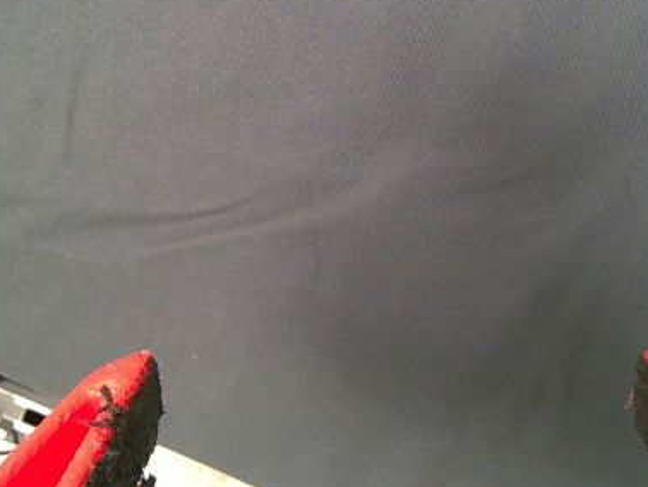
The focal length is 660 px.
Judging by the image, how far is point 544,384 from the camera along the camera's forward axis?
0.641 ft

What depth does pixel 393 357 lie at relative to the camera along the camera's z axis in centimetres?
19.7

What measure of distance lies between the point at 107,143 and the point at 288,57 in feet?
0.181

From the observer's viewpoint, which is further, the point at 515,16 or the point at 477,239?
the point at 477,239

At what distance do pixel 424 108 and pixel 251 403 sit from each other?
105mm

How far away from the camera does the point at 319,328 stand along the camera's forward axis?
0.196 m

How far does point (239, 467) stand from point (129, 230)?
0.286 feet

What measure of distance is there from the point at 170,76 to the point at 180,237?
45 millimetres

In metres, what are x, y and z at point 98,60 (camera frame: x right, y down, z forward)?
(-0.058, -0.047, 0.170)

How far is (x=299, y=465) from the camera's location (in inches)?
8.53

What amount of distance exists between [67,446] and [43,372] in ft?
0.486

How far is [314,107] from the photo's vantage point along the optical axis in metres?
0.170

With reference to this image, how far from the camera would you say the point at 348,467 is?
0.705ft

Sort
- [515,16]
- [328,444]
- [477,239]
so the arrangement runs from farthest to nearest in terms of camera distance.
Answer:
[328,444]
[477,239]
[515,16]

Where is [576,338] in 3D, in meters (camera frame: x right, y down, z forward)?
(0.073, 0.027, 0.188)

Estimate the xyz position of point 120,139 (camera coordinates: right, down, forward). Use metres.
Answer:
(-0.054, -0.028, 0.178)

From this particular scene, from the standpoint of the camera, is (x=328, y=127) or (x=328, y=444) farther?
(x=328, y=444)

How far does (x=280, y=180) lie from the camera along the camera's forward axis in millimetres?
179

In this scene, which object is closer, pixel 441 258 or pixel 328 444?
pixel 441 258

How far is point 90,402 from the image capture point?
0.082 m

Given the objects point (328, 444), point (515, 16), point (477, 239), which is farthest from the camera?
point (328, 444)

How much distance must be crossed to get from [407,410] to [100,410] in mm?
137

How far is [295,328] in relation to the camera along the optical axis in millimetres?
196
